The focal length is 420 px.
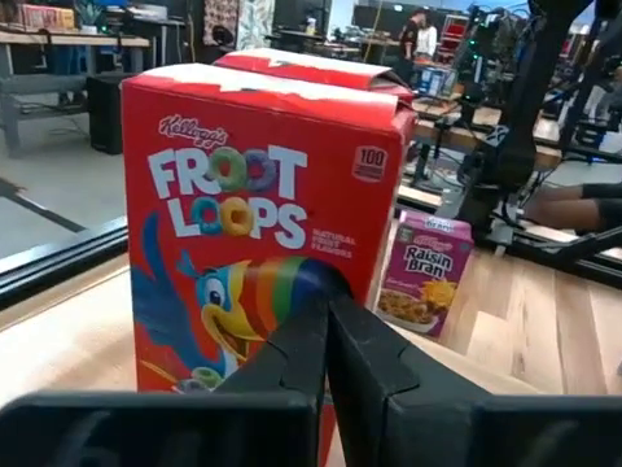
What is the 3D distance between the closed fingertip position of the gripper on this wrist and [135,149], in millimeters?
70

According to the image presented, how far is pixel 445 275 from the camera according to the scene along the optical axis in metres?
0.44

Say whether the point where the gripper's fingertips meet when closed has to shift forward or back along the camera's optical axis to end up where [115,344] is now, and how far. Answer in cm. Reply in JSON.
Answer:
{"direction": "forward", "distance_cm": 26.7}

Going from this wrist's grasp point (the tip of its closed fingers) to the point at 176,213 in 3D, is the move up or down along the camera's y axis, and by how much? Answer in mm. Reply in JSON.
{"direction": "up", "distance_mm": 26}

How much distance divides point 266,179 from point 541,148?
1.78 metres

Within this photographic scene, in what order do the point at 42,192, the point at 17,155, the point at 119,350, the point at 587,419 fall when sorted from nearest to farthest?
the point at 587,419 < the point at 119,350 < the point at 42,192 < the point at 17,155

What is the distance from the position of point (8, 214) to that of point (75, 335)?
2312mm

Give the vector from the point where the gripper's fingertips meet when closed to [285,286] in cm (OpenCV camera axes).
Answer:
(-1.2, -0.6, 0.7)

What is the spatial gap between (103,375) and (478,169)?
59.2 cm

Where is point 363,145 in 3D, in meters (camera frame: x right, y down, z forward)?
(0.012, -0.021, 0.100)

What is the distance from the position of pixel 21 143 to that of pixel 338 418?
3891mm

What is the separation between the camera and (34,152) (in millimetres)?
3034

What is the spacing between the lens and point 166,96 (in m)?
0.11

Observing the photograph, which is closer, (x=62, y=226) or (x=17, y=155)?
(x=62, y=226)

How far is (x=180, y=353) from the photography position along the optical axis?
0.455 feet

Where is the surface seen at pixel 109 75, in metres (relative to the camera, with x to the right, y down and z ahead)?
(-1.584, -1.237, 3.215)

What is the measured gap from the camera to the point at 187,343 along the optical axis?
5.35 inches

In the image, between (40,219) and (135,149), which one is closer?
(135,149)

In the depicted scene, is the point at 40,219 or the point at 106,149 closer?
the point at 40,219

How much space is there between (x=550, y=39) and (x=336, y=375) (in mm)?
652

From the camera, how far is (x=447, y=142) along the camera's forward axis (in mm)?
1723

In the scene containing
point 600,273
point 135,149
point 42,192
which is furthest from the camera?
point 42,192

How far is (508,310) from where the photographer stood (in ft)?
1.77

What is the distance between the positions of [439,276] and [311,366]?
39.9 cm

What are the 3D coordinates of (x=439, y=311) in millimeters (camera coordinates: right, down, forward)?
(138, 84, 456)

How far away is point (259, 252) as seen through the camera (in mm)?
117

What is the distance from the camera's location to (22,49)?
310.5 cm
